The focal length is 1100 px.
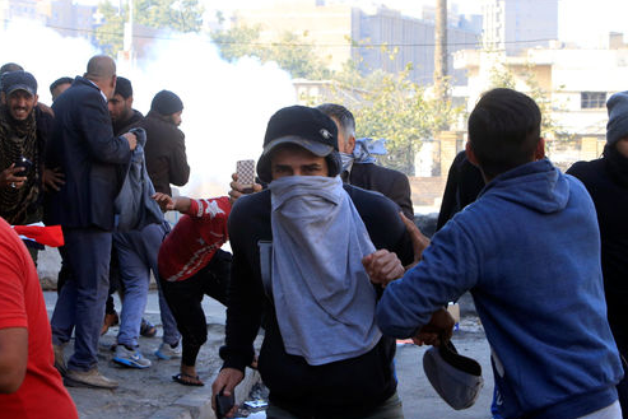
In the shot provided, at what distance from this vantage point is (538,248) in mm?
2952

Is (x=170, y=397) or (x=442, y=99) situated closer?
(x=170, y=397)

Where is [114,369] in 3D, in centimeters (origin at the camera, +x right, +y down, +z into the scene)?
(-142, 114, 781)

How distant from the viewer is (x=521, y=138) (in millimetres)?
3053

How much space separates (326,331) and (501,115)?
32.7 inches

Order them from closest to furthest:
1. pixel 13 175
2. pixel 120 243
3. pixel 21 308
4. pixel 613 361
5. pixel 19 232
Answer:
pixel 21 308
pixel 613 361
pixel 19 232
pixel 13 175
pixel 120 243

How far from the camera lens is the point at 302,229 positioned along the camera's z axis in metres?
3.37

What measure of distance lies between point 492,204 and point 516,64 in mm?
58941

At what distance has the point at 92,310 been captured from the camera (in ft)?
23.0

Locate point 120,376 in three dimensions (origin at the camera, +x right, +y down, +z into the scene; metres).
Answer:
(-1.35, 1.16, 7.65)

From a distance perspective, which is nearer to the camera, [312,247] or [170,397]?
[312,247]

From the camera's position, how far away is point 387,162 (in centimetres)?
4777

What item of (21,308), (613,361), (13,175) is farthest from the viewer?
(13,175)

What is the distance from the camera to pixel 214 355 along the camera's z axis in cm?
872

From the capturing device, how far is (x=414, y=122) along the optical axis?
155ft

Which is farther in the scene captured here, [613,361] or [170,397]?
[170,397]

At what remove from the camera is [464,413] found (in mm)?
7859

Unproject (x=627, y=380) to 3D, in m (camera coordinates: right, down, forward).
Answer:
(1.25, 0.68, 4.45)

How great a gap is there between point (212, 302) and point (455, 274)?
9884 millimetres

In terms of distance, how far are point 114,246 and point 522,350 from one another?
18.1 ft

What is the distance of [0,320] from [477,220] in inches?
50.3

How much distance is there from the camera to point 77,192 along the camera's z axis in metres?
6.89

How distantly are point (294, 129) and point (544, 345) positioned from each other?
100 cm
